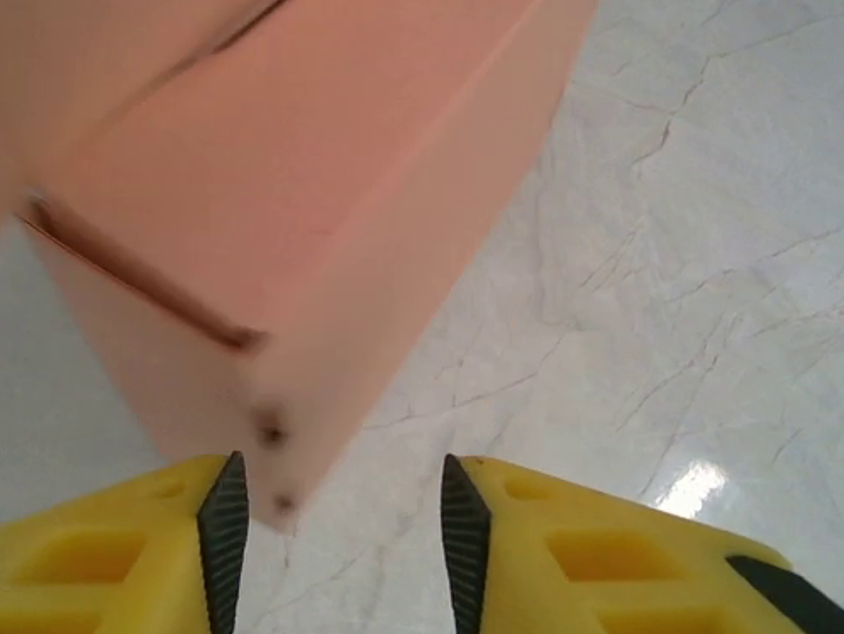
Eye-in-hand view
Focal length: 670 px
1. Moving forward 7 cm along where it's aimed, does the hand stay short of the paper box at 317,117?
No.
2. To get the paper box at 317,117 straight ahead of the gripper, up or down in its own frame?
Up.
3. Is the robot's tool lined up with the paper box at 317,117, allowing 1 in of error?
No.
